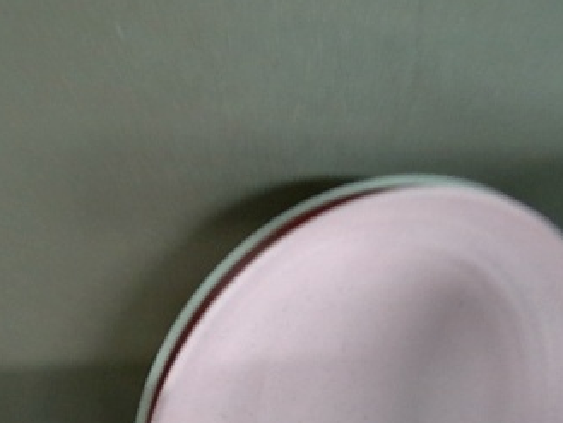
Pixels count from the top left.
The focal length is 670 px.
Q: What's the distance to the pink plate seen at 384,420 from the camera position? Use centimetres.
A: 25.4 centimetres
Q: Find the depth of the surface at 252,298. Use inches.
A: 8.8 inches
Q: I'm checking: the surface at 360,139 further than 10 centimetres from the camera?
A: yep
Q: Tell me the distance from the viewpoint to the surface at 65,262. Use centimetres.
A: 21.8 centimetres
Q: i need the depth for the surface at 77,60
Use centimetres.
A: 21.1 centimetres
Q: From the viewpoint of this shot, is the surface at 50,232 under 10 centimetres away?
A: nope
